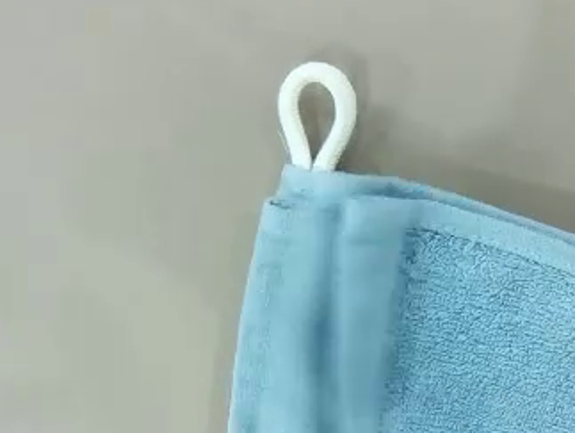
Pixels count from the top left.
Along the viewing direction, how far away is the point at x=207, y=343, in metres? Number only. 0.209
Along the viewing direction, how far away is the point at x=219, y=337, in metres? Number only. 0.207
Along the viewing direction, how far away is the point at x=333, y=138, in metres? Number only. 0.180
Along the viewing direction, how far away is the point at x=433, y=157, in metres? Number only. 0.178
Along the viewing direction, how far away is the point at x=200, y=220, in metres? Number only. 0.201
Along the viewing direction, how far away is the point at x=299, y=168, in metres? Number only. 0.181
